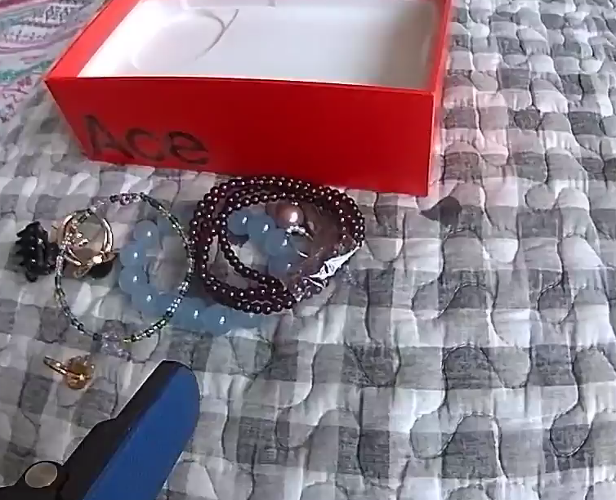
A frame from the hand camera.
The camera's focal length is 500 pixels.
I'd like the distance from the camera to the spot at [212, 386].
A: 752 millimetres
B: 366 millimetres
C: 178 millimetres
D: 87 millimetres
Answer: C
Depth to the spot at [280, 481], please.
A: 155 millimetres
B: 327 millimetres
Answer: A
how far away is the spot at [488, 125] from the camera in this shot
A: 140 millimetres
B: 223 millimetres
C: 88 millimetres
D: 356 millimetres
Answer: B
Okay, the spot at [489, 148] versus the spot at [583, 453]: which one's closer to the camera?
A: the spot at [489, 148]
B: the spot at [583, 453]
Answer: B
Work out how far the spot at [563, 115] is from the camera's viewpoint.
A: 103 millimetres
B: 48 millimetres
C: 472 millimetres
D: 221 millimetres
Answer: D
